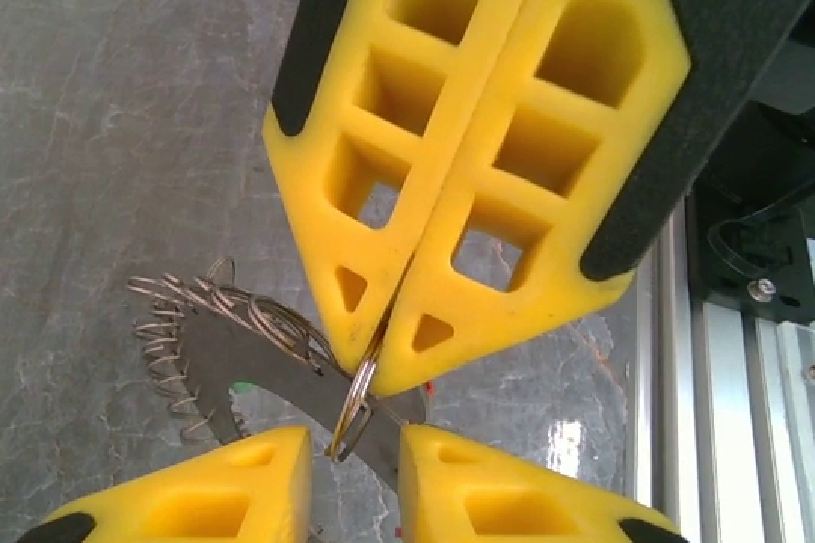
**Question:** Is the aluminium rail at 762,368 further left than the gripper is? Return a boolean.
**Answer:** False

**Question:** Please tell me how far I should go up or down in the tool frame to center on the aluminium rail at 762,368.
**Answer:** Down: 5.2 inches

